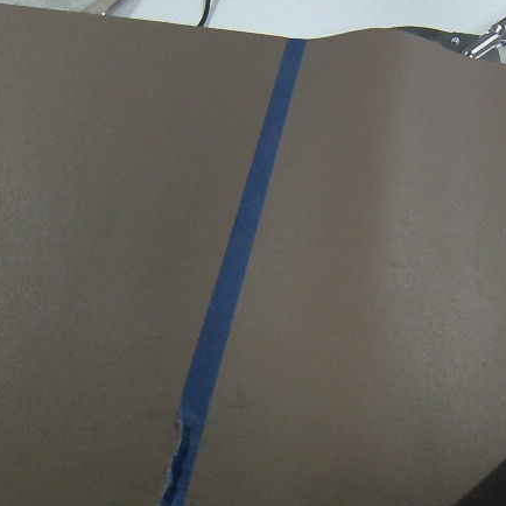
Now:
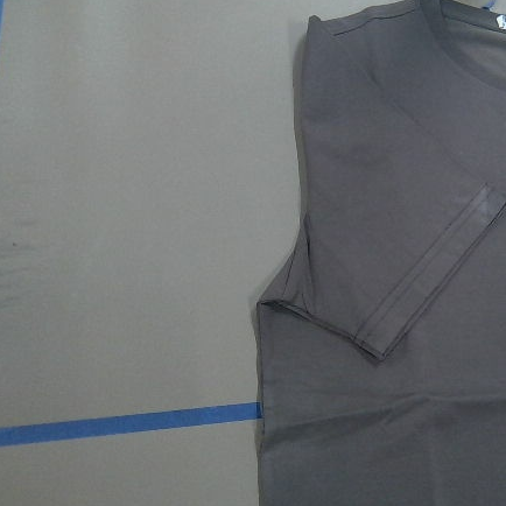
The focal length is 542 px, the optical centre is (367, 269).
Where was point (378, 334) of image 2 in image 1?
out of view
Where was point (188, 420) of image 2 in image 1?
out of view
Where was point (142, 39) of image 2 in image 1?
[492, 243]
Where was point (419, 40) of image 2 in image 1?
out of view
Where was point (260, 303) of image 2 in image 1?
out of view
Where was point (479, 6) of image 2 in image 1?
out of view
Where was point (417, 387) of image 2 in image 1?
out of view
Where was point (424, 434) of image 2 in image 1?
out of view
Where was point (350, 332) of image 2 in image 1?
out of view
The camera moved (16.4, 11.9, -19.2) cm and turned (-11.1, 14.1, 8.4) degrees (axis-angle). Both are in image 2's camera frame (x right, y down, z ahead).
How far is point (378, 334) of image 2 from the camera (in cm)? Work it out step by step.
Match in image 1: out of view, so can't triangulate
Depth: about 36.5 cm
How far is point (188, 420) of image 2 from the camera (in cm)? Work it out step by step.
Match in image 1: out of view, so can't triangulate
Depth: about 32.2 cm
